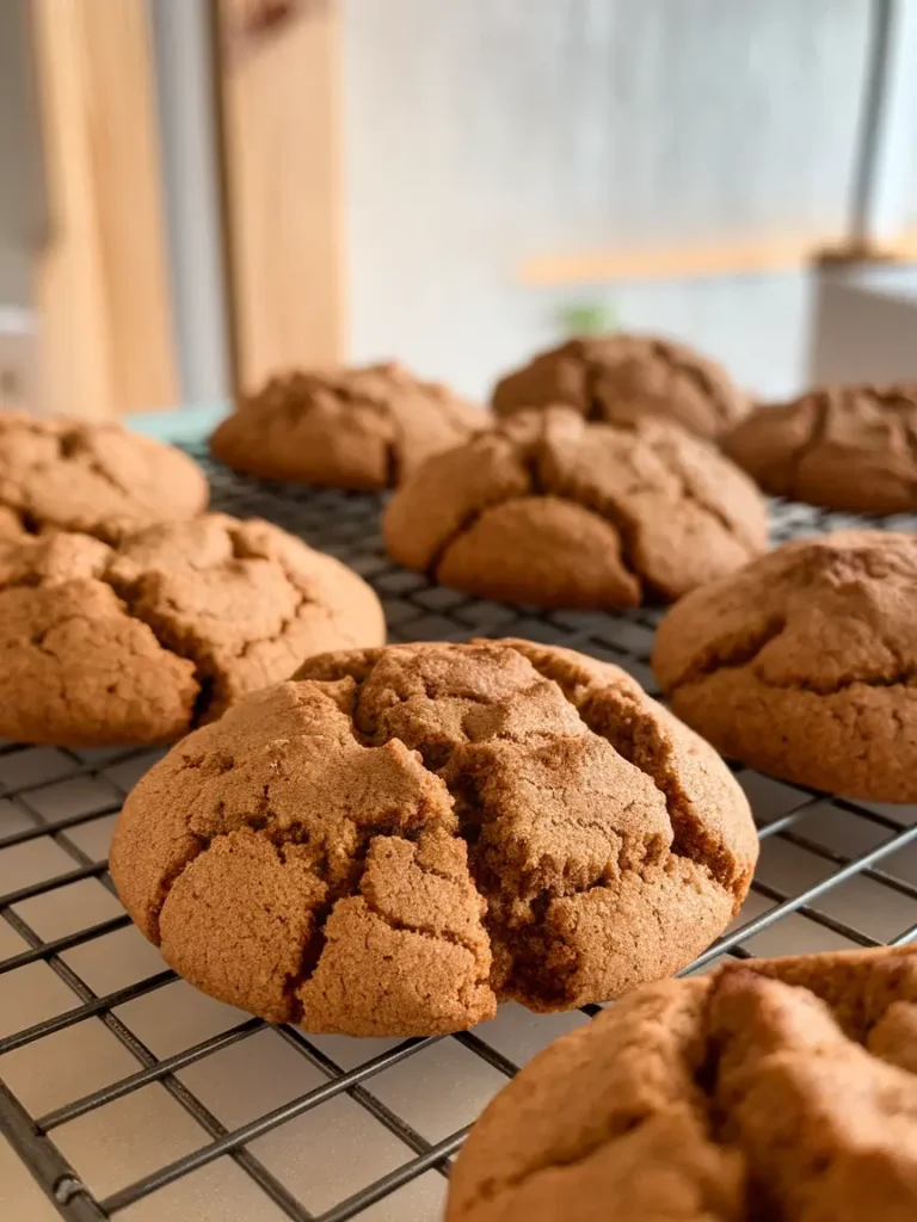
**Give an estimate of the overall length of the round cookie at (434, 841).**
7.3 cm.

